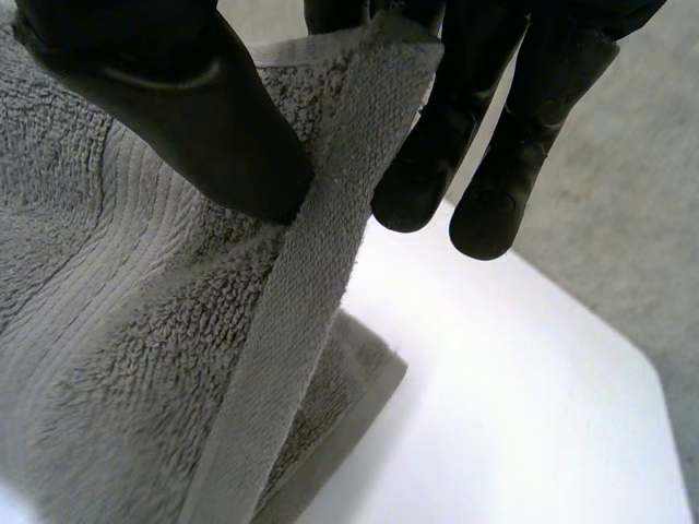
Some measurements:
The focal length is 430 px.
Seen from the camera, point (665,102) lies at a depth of 50.6 cm.
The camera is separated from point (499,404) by 34.6 cm.
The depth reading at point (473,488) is 26.8 cm.
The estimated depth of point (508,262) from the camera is 60.7 cm.
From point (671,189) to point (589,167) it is 9.6 cm.
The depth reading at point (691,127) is 50.2 cm.
